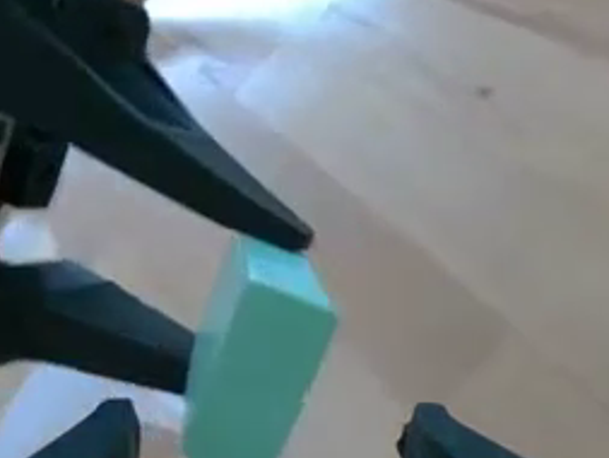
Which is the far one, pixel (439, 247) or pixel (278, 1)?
Pixel (278, 1)
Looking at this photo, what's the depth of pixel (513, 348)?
~277 mm
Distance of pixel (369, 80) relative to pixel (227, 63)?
~122 mm
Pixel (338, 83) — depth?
~410 mm
